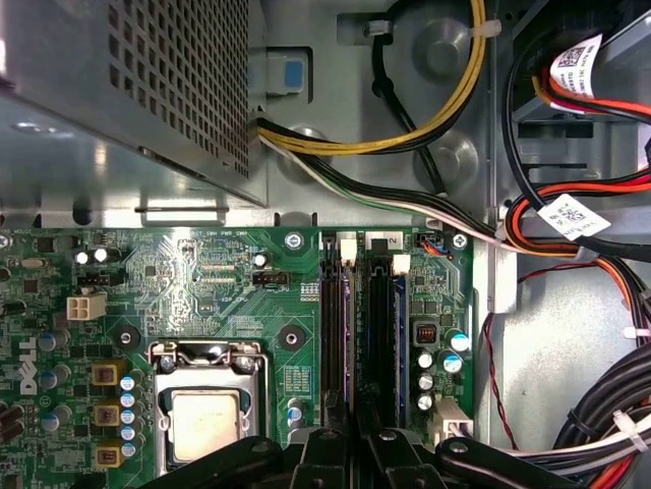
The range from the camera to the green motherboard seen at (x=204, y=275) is 180 millimetres.
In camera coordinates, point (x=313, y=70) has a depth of 187 millimetres.
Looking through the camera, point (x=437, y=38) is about 184 millimetres away.
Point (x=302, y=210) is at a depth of 187 millimetres.
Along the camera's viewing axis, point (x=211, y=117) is 105 millimetres out.
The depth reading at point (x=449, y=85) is 185 millimetres.
